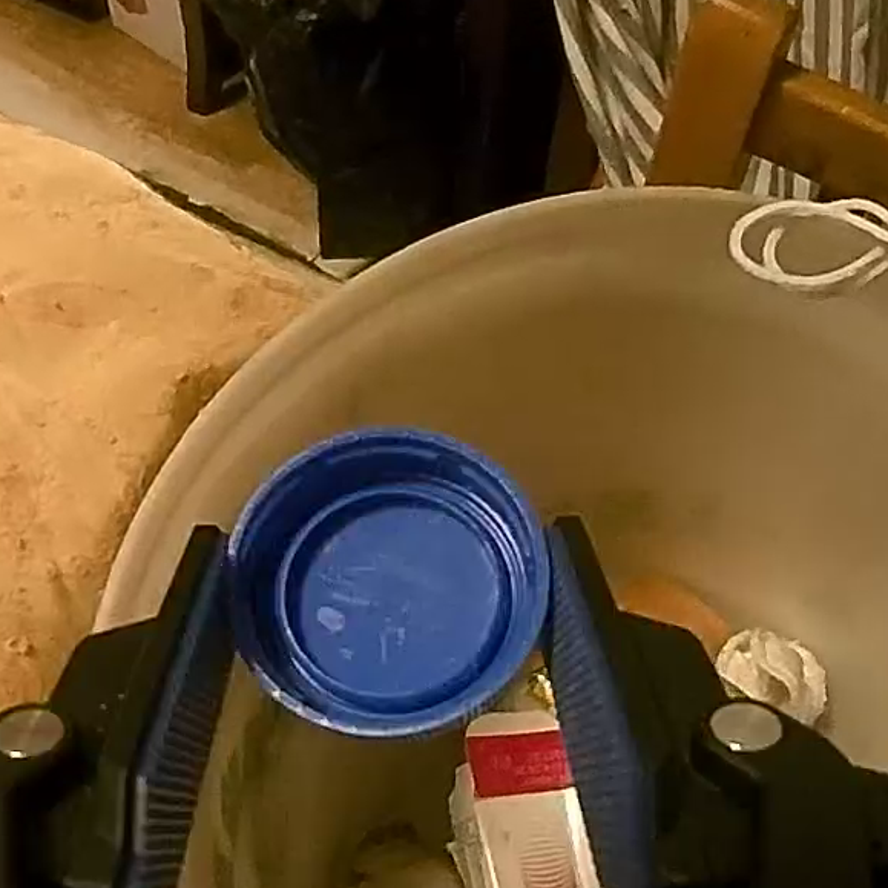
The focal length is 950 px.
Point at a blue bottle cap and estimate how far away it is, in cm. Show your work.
Position in the image: (385, 563)
Opposite edges: (390, 430), (390, 735)
Apparent span = 735 - 430 = 305 px
Actual span ≈ 4.0 cm
Depth = focal length × actual span / apparent span = 950 × 4.0 / 305 = 12.5 cm
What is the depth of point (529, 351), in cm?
25.5
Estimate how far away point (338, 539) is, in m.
0.123
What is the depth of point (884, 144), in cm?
31.1
